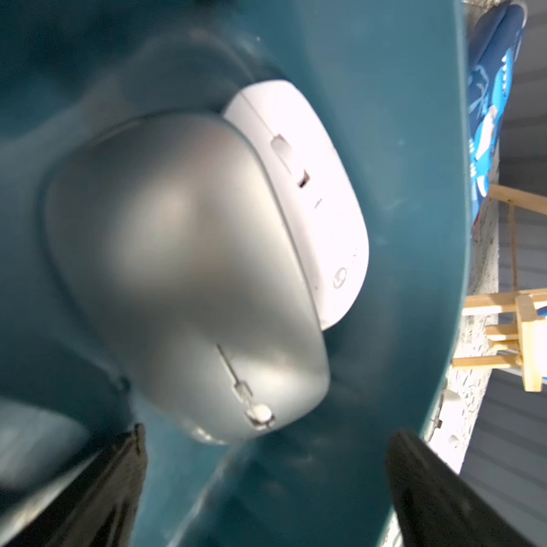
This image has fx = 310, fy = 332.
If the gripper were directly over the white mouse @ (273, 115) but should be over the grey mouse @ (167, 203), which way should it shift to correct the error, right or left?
left
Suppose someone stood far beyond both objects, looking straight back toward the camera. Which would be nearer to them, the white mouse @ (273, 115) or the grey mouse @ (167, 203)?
the white mouse
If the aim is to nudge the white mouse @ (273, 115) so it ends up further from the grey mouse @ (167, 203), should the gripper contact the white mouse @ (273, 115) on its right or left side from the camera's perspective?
left
